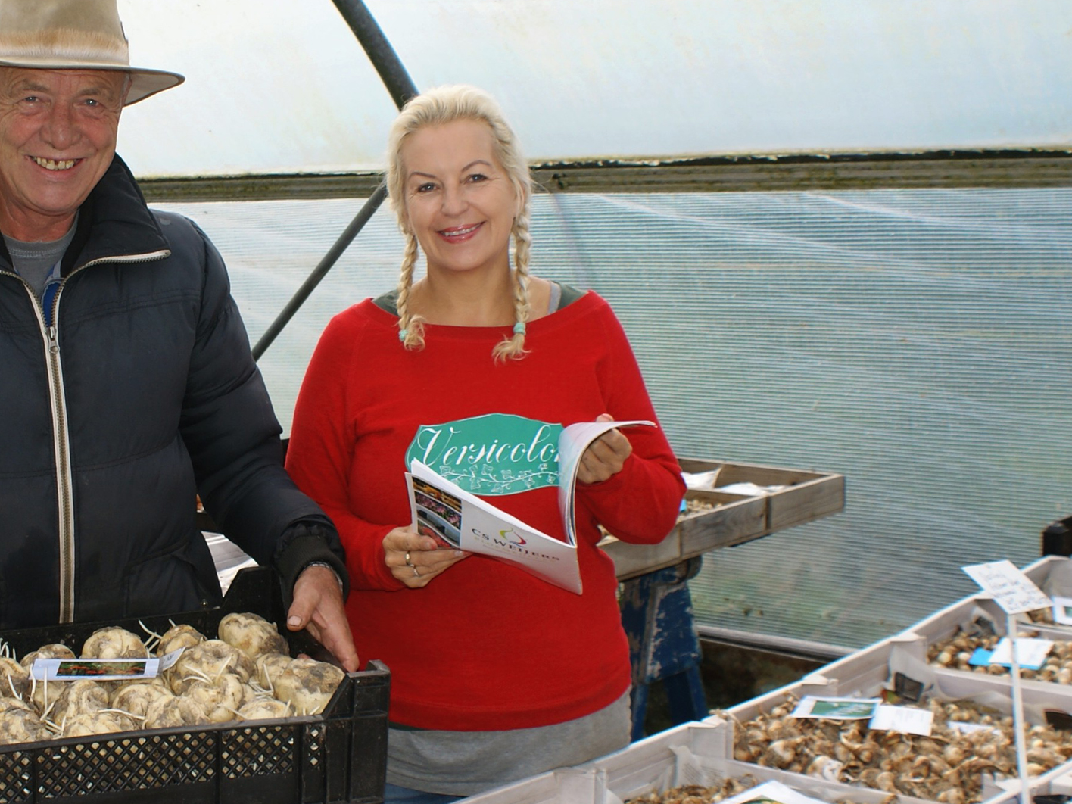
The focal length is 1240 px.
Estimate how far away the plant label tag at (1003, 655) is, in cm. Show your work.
Edges: (975, 650), (1046, 655)
Actual span ≈ 18.6 cm
Apparent span = sqrt((1046 - 975)^2 + (655 - 650)^2) = 71 px
Distance from the camera = focal length * actual span / apparent span = 1240 * 18.6 / 71 = 324.8 cm
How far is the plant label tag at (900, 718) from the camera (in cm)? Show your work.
Edges: (872, 716), (932, 723)
Actual span ≈ 13.1 cm
Apparent span = sqrt((932 - 872)^2 + (723 - 716)^2) = 60 px
Distance from the camera = focal length * actual span / apparent span = 1240 * 13.1 / 60 = 270.7 cm
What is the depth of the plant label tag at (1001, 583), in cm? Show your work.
Edges: (962, 567), (1051, 605)
Actual span ≈ 18.9 cm
Apparent span = sqrt((1051 - 962)^2 + (605 - 567)^2) = 97 px
Distance from the camera = focal length * actual span / apparent span = 1240 * 18.9 / 97 = 241.6 cm
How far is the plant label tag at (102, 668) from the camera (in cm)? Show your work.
Edges: (29, 669), (159, 669)
Actual span ≈ 18.3 cm
Apparent span = 159 - 29 = 130 px
Distance from the camera = focal length * actual span / apparent span = 1240 * 18.3 / 130 = 174.6 cm
